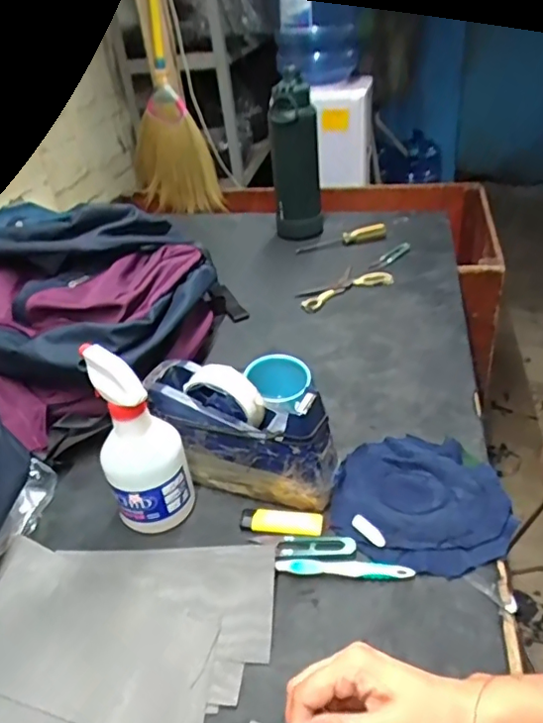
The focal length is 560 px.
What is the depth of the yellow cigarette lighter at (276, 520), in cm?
55.1
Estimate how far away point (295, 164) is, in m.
1.022
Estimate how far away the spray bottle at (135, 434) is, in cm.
53.9
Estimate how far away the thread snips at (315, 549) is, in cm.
52.6
